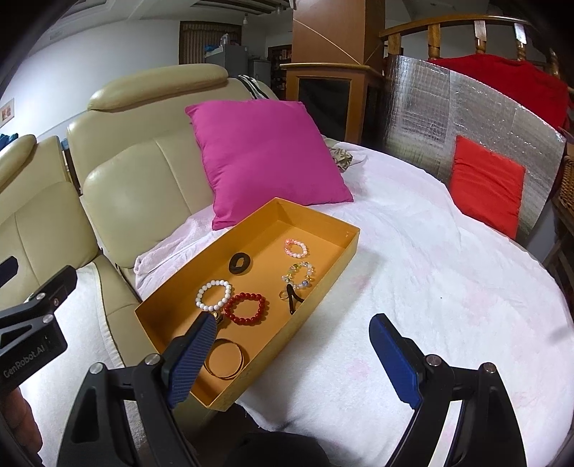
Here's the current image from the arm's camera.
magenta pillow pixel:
(265, 158)
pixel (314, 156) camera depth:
53.7 centimetres.
